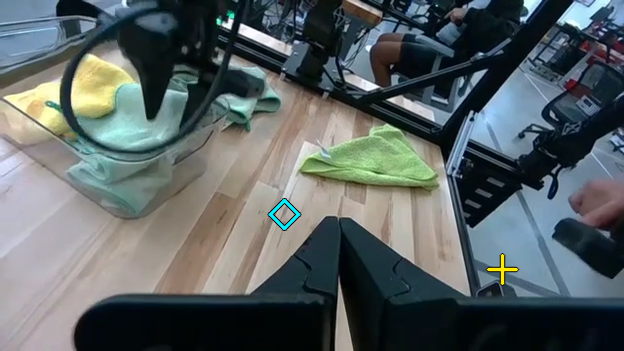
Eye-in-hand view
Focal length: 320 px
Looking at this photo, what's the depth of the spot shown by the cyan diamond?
The camera is 0.450 m from the spot shown by the cyan diamond.
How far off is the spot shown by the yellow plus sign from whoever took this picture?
It's roughly 1.987 m from the lens.
